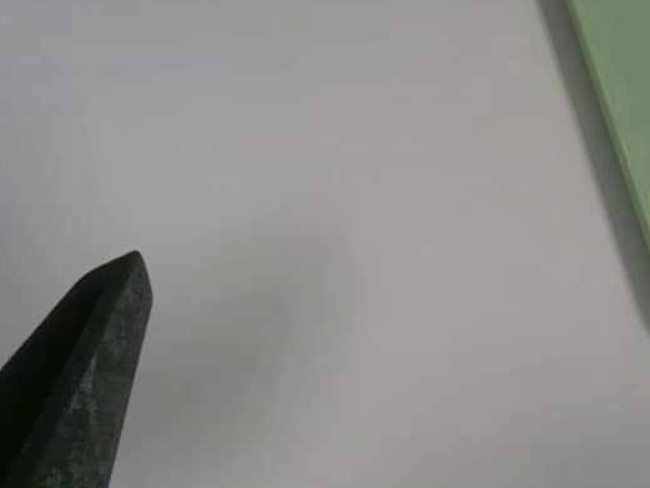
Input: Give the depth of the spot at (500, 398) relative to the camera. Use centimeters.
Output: Approximately 27.5 cm.
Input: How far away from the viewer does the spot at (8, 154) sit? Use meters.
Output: Approximately 0.313 m.
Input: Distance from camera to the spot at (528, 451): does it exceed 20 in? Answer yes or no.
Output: No.
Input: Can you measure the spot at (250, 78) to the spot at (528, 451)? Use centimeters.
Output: Approximately 16.9 cm.
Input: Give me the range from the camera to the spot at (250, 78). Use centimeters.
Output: Approximately 30.6 cm.
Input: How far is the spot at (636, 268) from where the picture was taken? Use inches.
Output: Approximately 10.9 in.
